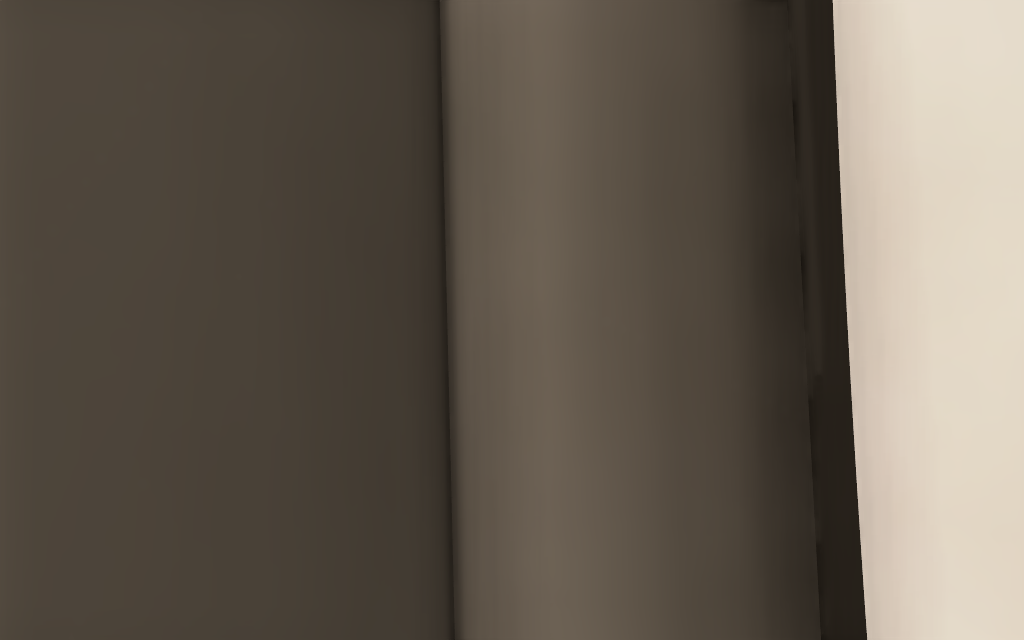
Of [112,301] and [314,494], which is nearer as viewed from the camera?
[112,301]

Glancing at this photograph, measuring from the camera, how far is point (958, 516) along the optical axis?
31.3 centimetres

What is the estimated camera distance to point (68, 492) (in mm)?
182

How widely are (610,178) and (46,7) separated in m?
0.23

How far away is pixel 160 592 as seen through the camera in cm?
20.7

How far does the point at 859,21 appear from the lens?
0.33 m

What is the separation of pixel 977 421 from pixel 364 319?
226mm

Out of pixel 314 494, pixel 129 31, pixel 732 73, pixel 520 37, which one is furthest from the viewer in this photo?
pixel 520 37

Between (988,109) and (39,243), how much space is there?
31.3 centimetres

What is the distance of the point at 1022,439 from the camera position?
308 mm

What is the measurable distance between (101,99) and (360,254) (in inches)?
4.82

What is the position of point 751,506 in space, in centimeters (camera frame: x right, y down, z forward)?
(9.4, 7.3, 33.6)

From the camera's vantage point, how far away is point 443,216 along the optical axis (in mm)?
384

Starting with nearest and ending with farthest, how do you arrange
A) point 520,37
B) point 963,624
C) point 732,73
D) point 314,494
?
point 314,494 → point 963,624 → point 732,73 → point 520,37

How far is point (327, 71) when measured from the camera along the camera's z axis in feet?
0.96

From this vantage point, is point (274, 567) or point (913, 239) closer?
point (274, 567)

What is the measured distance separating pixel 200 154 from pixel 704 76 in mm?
211

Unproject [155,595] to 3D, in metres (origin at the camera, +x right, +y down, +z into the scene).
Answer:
(-0.085, 0.066, 0.205)

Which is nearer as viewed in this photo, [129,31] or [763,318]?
[129,31]

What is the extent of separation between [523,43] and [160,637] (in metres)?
0.28

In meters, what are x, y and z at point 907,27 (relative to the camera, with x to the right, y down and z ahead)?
(0.151, -0.112, 0.328)

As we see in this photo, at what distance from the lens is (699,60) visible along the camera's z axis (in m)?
0.35

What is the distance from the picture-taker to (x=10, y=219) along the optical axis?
17.2 centimetres
